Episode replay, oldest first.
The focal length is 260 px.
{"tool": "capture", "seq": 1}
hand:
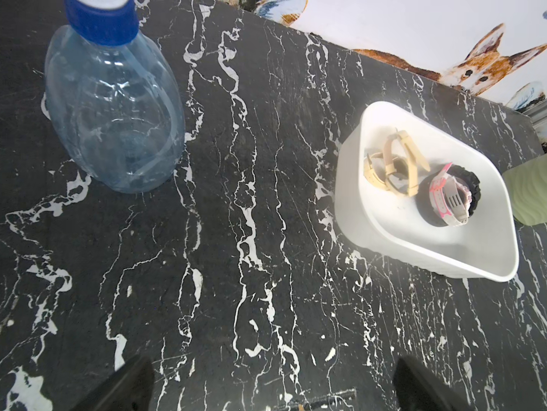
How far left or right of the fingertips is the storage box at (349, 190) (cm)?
7.7 centimeters right to line up with the storage box at (349, 190).
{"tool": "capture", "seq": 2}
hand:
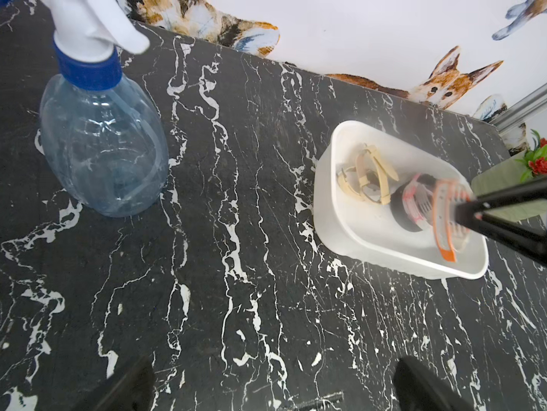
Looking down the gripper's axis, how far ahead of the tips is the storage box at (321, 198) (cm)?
The storage box at (321, 198) is 22.1 centimeters ahead.
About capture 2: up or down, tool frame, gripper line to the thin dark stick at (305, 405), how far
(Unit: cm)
Looks like 17.2 centimeters down.
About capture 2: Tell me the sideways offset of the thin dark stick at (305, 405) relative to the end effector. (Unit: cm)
Probably 3.0 centimeters right.
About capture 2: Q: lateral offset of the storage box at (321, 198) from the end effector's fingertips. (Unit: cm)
About 5.5 centimeters right.
